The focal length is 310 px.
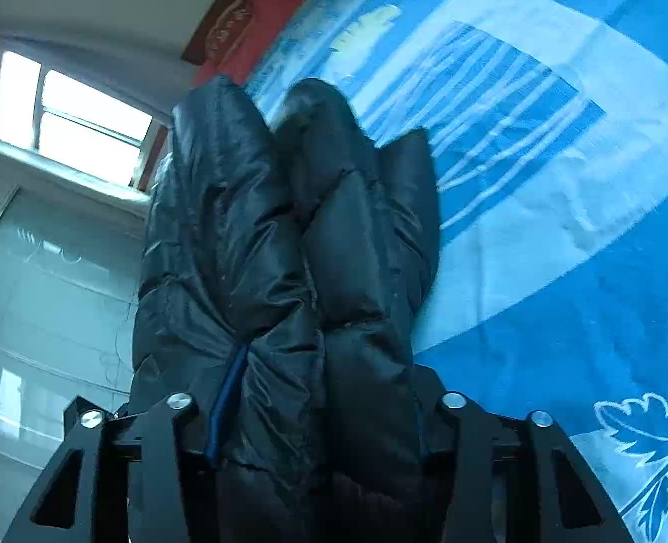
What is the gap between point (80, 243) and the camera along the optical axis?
6.266 ft

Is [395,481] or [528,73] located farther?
[528,73]

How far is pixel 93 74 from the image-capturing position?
1.119m

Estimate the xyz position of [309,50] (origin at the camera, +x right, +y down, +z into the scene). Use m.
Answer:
(-0.037, -0.375, 0.429)

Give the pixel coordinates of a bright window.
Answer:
(77,118)

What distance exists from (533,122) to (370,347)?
11.3 centimetres

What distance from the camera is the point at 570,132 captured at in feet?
0.278

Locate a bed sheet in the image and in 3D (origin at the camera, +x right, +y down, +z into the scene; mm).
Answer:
(568,192), at (84, -27, 84)

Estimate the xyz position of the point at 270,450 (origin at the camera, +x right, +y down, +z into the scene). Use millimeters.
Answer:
(-18, 52, 77)

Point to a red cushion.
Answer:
(267,8)

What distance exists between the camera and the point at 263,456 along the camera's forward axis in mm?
75

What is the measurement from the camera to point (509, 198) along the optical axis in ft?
0.346

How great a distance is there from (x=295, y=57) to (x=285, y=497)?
631mm

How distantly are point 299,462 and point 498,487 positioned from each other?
5.6 centimetres

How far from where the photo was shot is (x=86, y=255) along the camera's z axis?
1.922 m

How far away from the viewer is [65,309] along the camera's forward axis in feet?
5.288

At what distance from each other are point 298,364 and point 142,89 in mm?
1963

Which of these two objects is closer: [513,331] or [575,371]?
[575,371]

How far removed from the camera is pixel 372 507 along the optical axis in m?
0.070

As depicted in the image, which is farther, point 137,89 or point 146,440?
point 137,89
